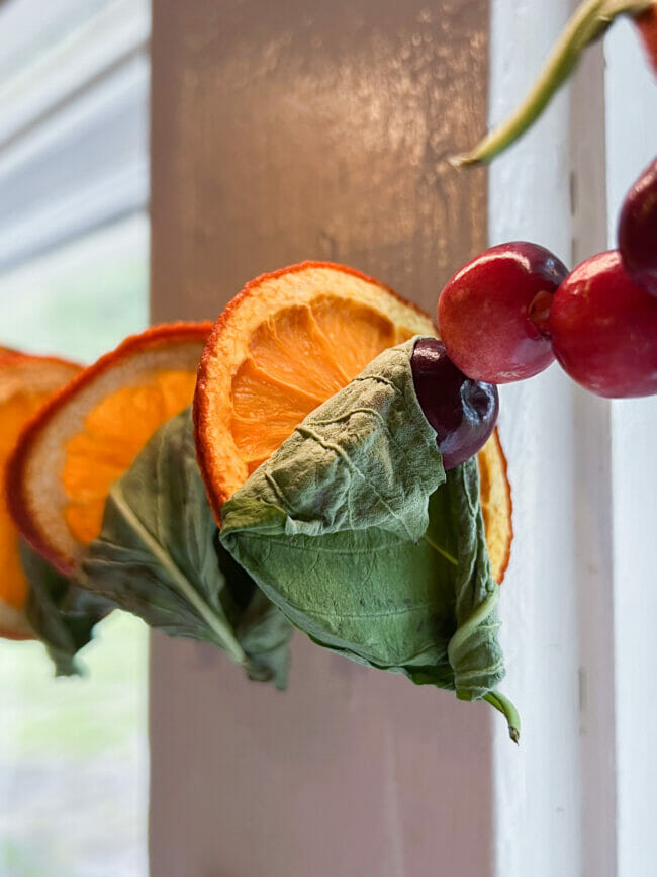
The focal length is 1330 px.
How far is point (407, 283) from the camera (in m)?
0.32
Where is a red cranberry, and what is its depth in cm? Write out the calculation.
Location: (501, 313)
Edges: (475, 378), (529, 243)
Size in the image = √((529 − 475)² + (378 − 243)²) = 145 px
Physical size ≈ 2.1 cm
Distance = focal length × physical size / size in the image = 1330 × 2.1 / 145 = 19.3 cm
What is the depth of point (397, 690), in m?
0.32
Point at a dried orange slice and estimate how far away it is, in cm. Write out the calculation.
Location: (303, 371)
Edges: (212, 335), (503, 456)
Size in the image = √((503 − 212)² + (456 − 335)²) = 315 px
Physical size ≈ 5.9 cm
Distance = focal length × physical size / size in the image = 1330 × 5.9 / 315 = 24.9 cm
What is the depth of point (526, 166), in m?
0.30
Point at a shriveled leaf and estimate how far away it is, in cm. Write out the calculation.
Location: (376, 536)
Edges: (312, 412), (461, 697)
Size in the image = √((461 − 312)² + (697 − 412)²) = 322 px
Physical size ≈ 5.3 cm
Distance = focal length × physical size / size in the image = 1330 × 5.3 / 322 = 21.9 cm
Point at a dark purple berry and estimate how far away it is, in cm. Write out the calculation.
Location: (453, 403)
Edges: (421, 338), (476, 452)
Size in the image = √((476 − 421)² + (452 − 338)²) = 127 px
Physical size ≈ 2.0 cm
Distance = focal length × physical size / size in the image = 1330 × 2.0 / 127 = 20.9 cm
